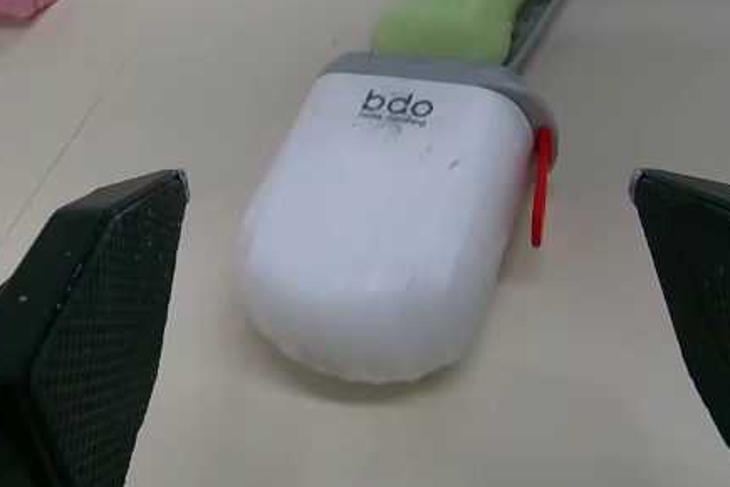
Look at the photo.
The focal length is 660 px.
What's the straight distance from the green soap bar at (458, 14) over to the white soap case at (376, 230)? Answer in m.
0.09 m
